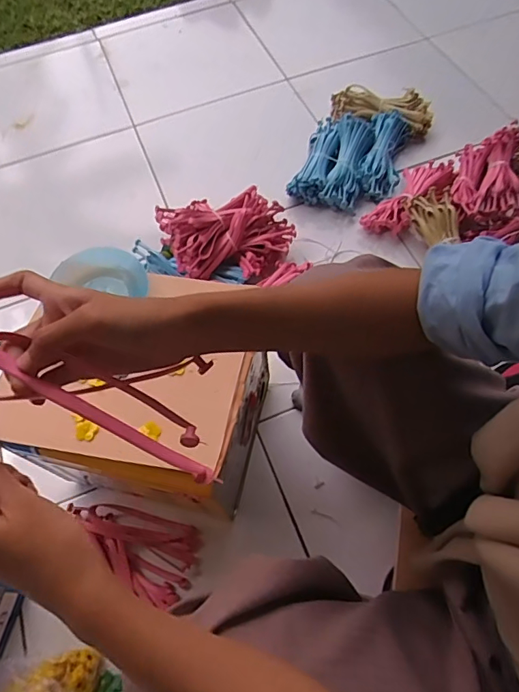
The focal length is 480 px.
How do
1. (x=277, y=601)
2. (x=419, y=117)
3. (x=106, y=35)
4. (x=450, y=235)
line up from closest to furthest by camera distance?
(x=277, y=601) < (x=450, y=235) < (x=419, y=117) < (x=106, y=35)

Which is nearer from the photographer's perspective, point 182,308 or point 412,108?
point 182,308

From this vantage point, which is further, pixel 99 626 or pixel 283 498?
pixel 283 498

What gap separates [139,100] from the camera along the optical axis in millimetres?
1297

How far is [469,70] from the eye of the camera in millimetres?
1208

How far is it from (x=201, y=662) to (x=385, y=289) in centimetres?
26.8

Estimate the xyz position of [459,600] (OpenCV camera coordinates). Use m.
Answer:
(0.171, 0.217, 0.413)

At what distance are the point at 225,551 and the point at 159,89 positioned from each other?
1210 mm

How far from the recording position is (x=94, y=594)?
0.889 ft

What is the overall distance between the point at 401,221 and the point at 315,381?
54.3 cm

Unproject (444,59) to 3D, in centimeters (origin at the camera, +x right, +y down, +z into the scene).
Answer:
(45.5, -70.5, 116.2)

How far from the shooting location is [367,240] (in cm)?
93.0

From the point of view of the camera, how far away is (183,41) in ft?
4.202

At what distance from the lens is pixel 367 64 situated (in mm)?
1153

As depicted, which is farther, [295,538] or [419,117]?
[419,117]

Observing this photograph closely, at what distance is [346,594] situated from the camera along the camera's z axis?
1.440 ft

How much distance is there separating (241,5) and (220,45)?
0.360 feet

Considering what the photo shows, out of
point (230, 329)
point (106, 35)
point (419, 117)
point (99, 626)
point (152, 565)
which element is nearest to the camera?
point (99, 626)

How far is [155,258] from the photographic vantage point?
88.4 centimetres

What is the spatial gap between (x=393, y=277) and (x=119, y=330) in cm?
20.4

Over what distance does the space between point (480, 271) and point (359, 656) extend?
11.39 inches

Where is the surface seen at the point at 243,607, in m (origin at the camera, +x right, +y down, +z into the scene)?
(-0.012, 0.186, 0.345)

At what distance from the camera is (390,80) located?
3.971ft
